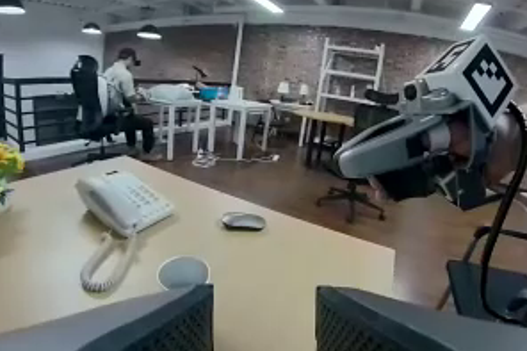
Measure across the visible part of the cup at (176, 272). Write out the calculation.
True size ≈ 7.3 cm
Edge pixels: (157, 277), (208, 266)
Apparent size = √((208 − 157)² + (277 − 266)²) = 52 px
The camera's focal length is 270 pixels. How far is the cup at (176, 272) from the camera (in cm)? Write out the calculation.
Distance = focal length × true size ÷ apparent size = 270 × 7.3 ÷ 52 = 37.9 cm
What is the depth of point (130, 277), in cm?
42.6
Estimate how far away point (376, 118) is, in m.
2.498
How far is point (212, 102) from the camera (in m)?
3.637
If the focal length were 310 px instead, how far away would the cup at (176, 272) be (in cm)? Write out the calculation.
Distance = focal length × true size ÷ apparent size = 310 × 7.3 ÷ 52 = 43.5 cm
